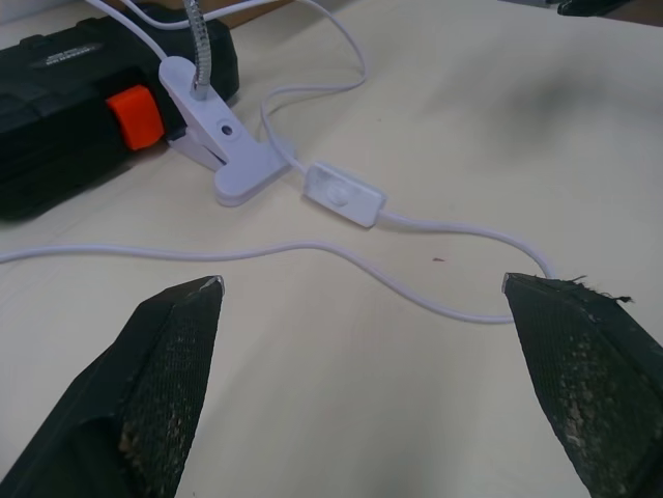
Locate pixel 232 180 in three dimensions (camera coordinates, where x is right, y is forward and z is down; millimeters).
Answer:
(-68, 280, -49)

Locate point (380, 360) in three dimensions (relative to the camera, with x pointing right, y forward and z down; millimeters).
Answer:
(25, 209, 55)

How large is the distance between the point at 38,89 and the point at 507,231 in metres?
0.322

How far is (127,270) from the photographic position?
250mm

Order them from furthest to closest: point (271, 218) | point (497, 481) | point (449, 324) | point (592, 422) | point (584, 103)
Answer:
point (584, 103) → point (271, 218) → point (449, 324) → point (497, 481) → point (592, 422)

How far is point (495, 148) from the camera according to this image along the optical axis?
12.90 inches

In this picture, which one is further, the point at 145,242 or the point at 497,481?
the point at 145,242

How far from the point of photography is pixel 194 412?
8.1 cm

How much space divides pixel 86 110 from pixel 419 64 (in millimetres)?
314

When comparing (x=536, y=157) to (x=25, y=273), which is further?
(x=536, y=157)

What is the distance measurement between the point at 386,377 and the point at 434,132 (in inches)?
8.79

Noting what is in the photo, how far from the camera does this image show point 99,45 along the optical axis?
314 millimetres

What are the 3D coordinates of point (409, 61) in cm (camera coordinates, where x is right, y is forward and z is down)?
(8.2, 42.6, -20.0)

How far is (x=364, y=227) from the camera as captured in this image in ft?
0.888

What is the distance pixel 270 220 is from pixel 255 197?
0.027 meters

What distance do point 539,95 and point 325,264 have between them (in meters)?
0.284

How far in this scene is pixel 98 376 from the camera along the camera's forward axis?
0.199ft

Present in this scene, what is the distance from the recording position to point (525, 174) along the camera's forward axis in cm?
30.5

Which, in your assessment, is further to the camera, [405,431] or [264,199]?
[264,199]

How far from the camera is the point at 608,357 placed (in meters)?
0.065

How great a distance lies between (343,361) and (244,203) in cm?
13.7

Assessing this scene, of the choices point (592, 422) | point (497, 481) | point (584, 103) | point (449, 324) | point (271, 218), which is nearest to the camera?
point (592, 422)

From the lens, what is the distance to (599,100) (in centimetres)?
37.5
